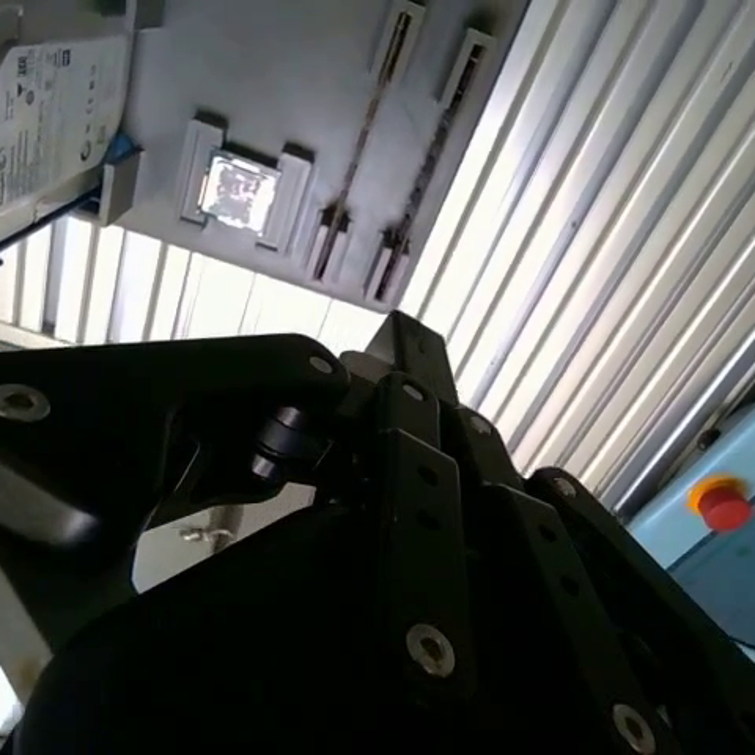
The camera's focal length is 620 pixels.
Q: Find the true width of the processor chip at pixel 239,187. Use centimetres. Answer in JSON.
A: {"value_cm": 3.7}
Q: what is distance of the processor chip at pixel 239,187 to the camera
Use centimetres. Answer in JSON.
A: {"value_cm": 32.7}
